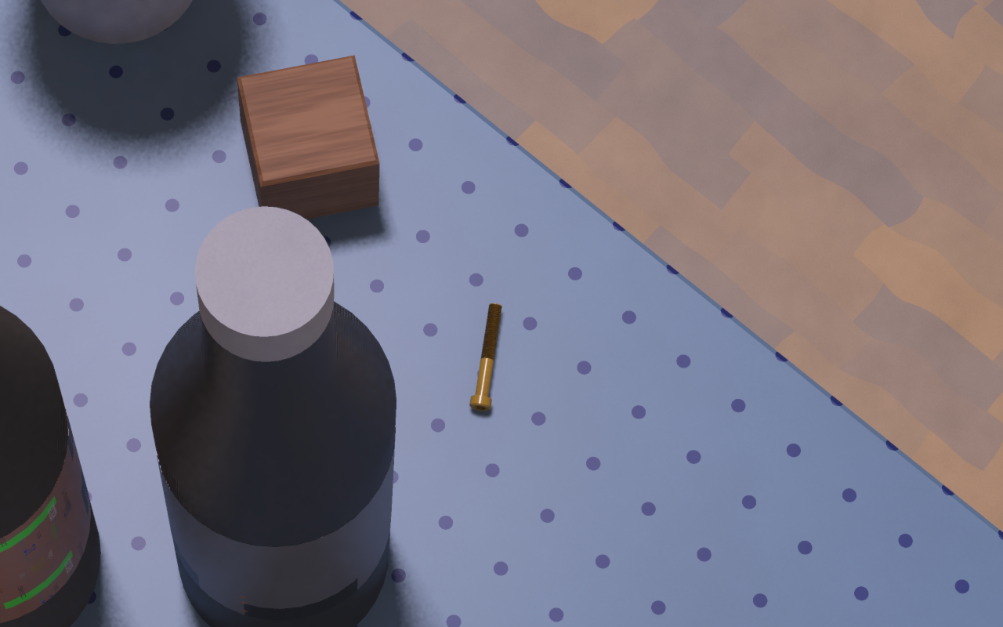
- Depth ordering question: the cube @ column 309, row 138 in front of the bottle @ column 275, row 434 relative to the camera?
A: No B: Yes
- A
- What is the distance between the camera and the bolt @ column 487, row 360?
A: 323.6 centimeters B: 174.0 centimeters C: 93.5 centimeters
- C
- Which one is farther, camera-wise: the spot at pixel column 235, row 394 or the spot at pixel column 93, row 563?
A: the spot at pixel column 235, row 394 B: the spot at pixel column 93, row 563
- B
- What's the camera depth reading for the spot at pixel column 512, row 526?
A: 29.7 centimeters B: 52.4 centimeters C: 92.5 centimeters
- C
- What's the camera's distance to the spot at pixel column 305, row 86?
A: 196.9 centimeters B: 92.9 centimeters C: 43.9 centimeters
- B
